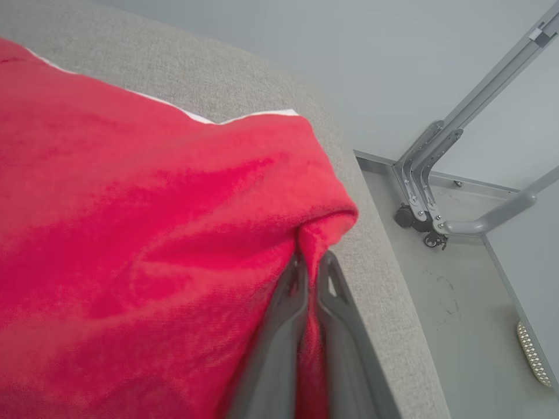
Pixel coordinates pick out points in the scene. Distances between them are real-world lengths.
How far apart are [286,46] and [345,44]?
0.115 m

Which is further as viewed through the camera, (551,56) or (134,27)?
(551,56)

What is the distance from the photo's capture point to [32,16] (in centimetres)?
20.8

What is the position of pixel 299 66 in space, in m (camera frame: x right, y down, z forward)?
(0.040, -0.285, 0.596)

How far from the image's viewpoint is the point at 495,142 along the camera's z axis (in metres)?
0.784

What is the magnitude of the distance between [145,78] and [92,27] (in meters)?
0.065

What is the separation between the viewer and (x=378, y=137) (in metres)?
0.759

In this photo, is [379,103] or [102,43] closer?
[102,43]

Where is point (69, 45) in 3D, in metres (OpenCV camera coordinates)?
(-0.136, -0.106, 0.201)

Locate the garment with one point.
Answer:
(109,233)

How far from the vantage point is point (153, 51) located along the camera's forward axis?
235mm

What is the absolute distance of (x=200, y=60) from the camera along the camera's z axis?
0.834ft

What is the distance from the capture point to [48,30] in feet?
0.670

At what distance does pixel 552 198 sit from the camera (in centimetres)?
56.4

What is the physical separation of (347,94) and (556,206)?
1.690 feet

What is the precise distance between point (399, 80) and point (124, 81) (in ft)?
2.001

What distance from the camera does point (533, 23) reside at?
555mm
